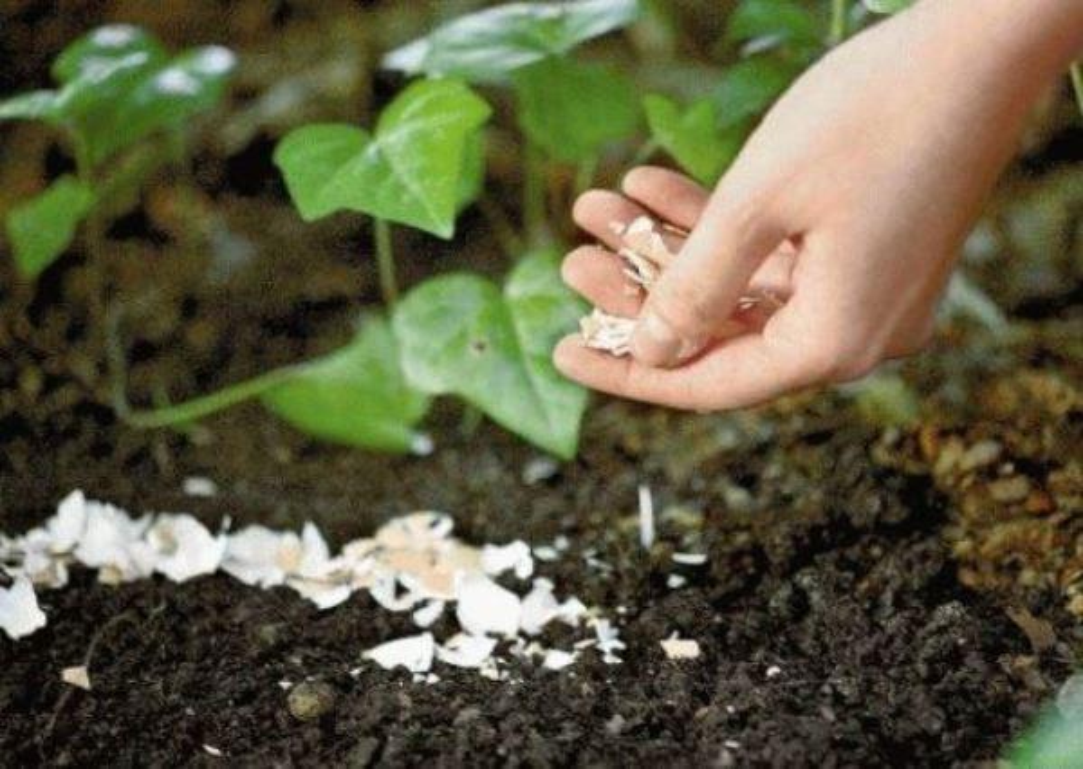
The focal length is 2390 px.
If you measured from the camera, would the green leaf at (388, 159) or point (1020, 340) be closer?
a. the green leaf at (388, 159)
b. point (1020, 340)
a
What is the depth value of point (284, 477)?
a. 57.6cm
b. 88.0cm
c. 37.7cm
b
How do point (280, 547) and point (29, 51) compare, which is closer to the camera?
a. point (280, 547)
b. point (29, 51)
a
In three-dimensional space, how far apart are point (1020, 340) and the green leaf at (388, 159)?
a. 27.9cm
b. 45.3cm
a
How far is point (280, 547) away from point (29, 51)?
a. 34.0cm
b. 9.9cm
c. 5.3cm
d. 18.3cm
a
